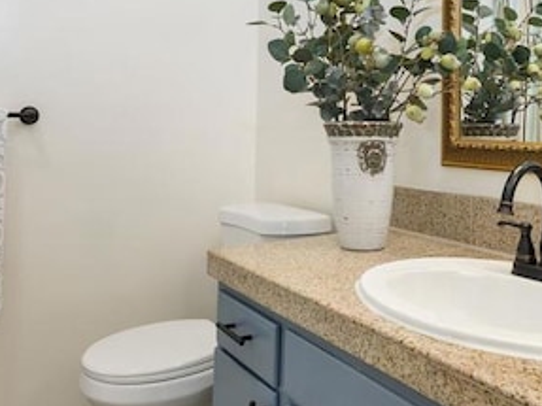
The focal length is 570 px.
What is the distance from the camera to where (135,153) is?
81.9 inches

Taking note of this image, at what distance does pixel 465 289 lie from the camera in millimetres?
1103

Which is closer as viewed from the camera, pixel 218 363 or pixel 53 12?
pixel 218 363

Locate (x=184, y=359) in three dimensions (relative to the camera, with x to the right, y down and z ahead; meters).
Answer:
(-0.23, 0.42, 1.66)

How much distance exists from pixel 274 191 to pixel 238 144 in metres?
0.25

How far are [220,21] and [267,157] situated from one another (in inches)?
22.1

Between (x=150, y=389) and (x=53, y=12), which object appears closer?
(x=150, y=389)

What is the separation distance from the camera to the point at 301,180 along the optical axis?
2025 millimetres

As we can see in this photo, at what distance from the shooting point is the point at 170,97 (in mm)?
2118

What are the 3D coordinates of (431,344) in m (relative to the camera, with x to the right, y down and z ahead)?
(0.22, 0.19, 0.78)

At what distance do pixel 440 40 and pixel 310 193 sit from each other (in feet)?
2.72

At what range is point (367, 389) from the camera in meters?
0.88

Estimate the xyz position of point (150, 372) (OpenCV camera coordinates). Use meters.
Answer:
(-0.31, 0.44, 1.60)

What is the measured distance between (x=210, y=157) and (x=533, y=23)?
52.4 inches

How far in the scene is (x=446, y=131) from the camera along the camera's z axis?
1.42 meters

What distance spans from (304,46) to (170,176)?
0.94m

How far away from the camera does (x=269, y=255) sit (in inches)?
51.3

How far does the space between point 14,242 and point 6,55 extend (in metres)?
0.60

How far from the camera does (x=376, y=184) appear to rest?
132 centimetres

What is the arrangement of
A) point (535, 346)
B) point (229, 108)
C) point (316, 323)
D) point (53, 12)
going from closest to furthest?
point (535, 346), point (316, 323), point (53, 12), point (229, 108)

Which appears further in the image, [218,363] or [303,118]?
[303,118]

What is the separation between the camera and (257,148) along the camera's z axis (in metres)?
2.29

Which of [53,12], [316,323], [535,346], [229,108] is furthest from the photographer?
[229,108]
